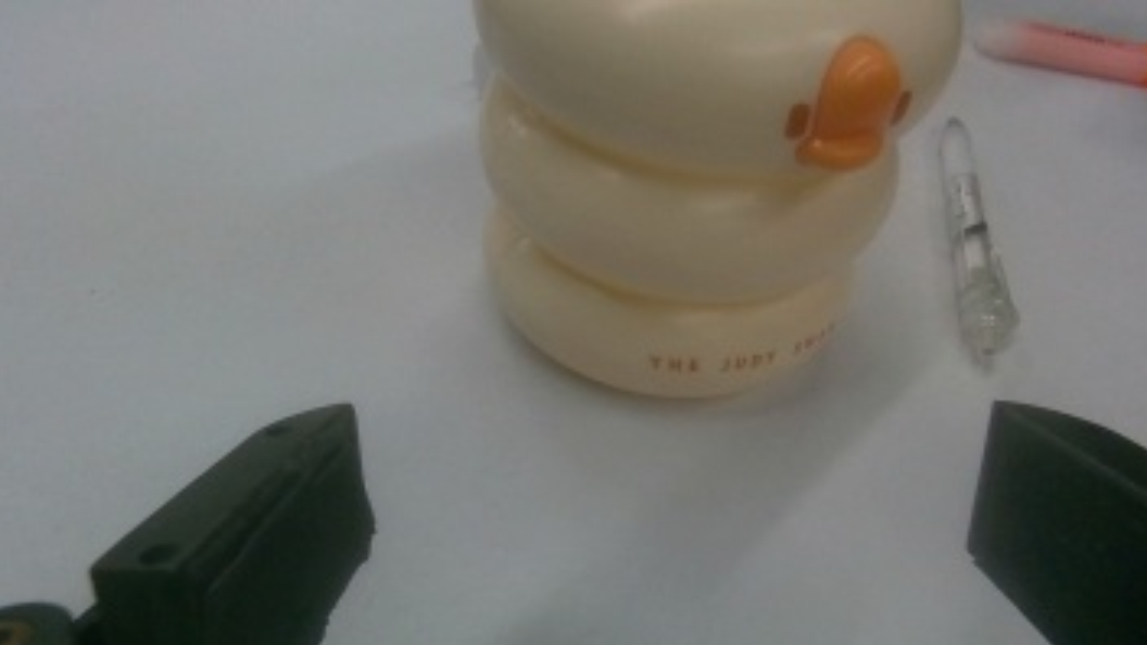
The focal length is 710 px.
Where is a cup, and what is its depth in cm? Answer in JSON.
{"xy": [692, 197], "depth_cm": 14.2}
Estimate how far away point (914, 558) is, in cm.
16.7
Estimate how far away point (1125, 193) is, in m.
0.28
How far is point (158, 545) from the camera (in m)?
0.06
